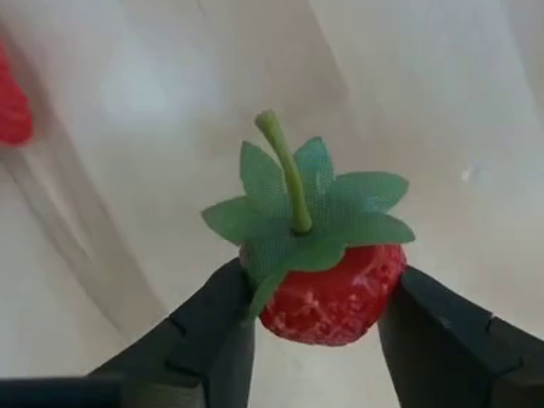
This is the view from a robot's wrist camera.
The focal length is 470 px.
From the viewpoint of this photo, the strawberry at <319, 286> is 8.2 centimeters away.
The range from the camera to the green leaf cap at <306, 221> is 9.0 centimeters.
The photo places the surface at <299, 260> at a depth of 8.3 centimeters.
